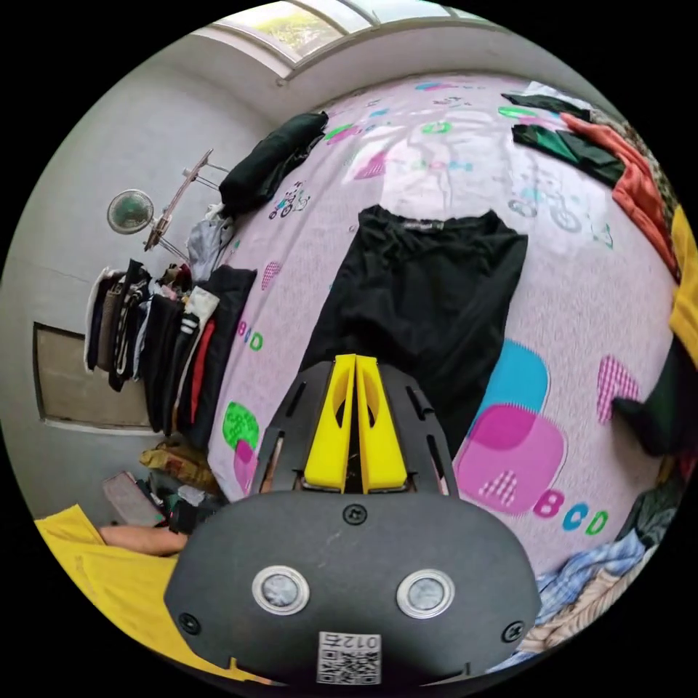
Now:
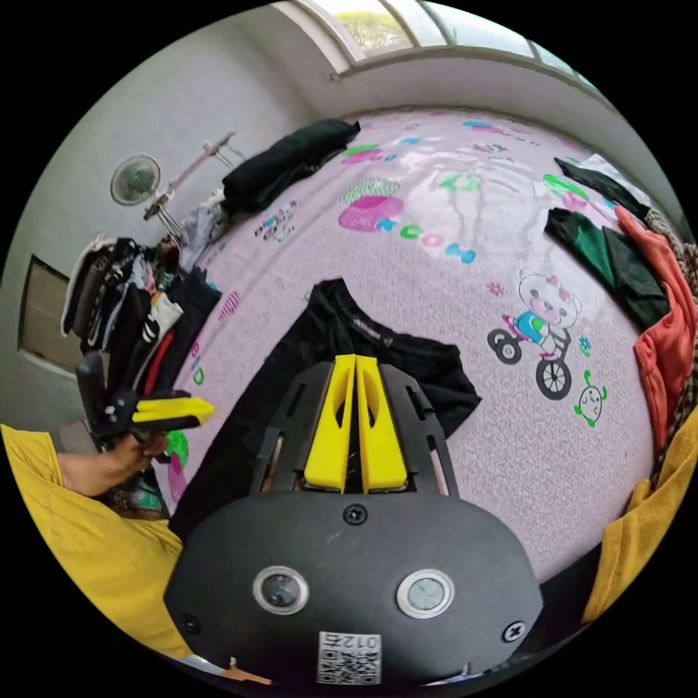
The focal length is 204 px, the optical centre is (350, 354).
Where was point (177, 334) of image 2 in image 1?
[218, 322]
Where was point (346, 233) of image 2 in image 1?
[364, 182]
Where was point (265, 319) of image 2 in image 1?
[316, 261]
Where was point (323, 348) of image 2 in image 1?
[389, 247]
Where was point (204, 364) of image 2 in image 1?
[260, 327]
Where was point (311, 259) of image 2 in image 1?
[342, 207]
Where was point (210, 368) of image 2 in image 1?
[269, 327]
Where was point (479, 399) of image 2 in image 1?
[525, 236]
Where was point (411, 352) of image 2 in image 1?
[461, 227]
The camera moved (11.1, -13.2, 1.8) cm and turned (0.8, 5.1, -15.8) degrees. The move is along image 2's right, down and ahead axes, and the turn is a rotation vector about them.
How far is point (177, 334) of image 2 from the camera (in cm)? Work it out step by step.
Match in image 1: (218, 322)
Lens distortion: too large to triangulate
Depth ≈ 44.4 cm
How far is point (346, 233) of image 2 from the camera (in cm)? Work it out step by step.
Match in image 1: (364, 182)
Lens distortion: too large to triangulate
Depth ≈ 35.9 cm
